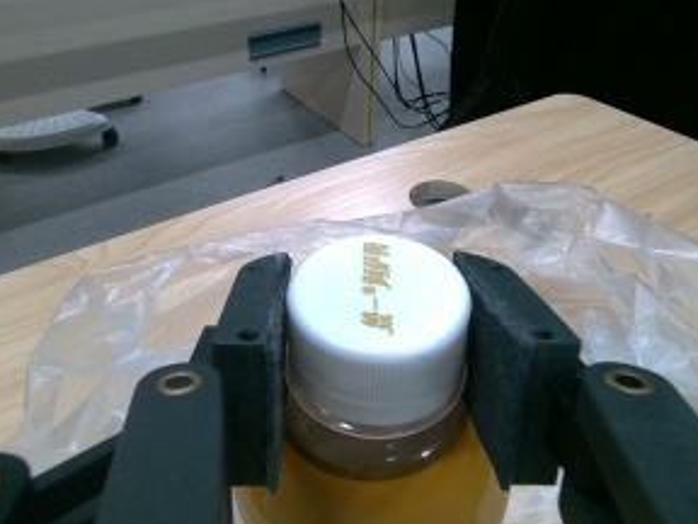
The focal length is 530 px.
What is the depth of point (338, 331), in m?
0.084
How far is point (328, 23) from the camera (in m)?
1.406
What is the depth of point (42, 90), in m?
1.163
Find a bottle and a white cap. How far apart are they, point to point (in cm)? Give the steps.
Bottle: at (388, 491), depth ≈ 8.6 cm
White cap: at (376, 294), depth ≈ 9.1 cm
Gap across the image ≈ 3.2 cm
Depth gap = 9.1 - 8.6 = 0.5 cm
Straight-line distance = √(gap across the image² + depth gap²) = √(3.2² + 0.5²) = 3.2 cm
